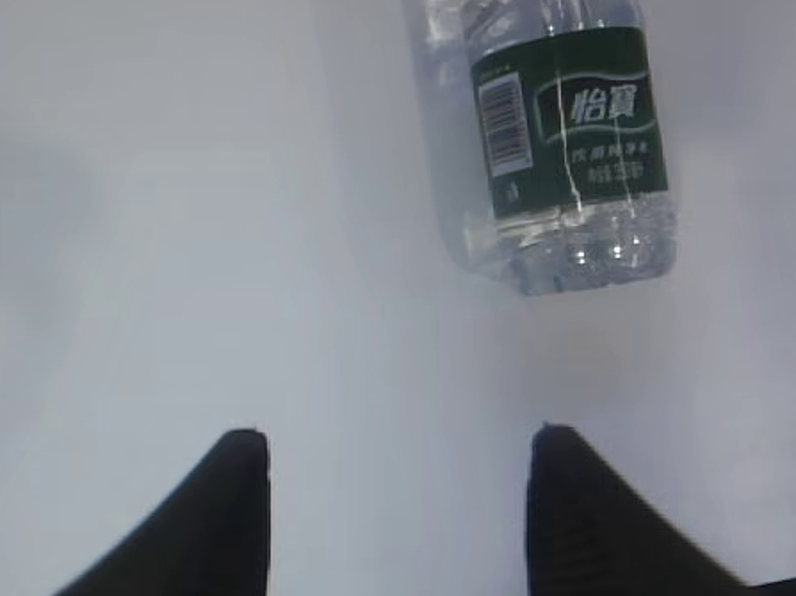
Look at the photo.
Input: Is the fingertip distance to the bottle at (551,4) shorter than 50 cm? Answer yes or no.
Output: Yes
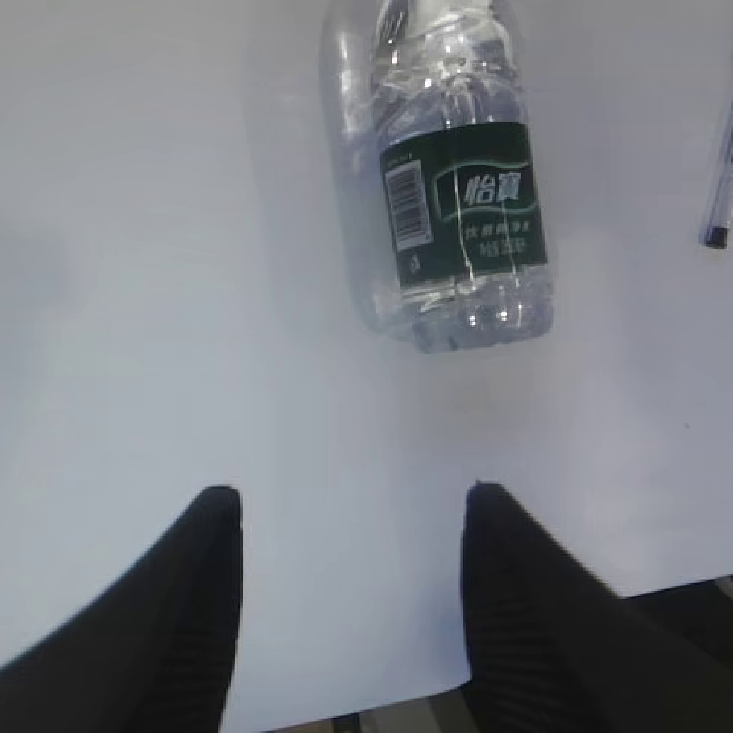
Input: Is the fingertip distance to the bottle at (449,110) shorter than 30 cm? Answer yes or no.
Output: Yes
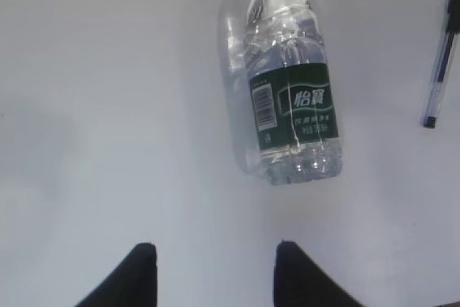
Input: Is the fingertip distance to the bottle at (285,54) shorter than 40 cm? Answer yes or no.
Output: Yes
